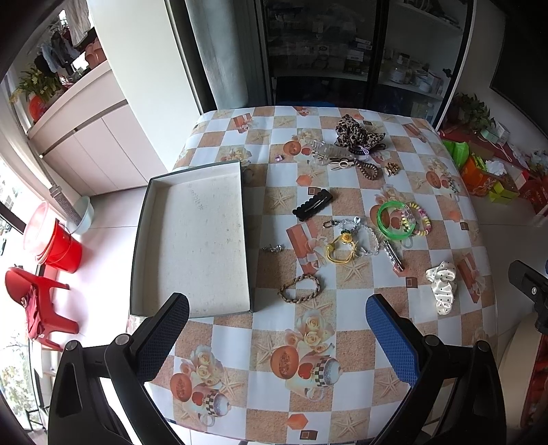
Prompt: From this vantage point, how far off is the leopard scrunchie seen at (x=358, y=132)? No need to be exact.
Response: 40 centimeters.

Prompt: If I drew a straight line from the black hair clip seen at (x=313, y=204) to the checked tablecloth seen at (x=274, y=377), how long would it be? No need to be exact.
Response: 29 centimeters.

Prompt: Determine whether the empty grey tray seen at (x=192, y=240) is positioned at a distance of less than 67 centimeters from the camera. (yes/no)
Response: Yes.

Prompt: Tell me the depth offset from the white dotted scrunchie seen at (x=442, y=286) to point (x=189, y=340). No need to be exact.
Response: 4 centimeters.

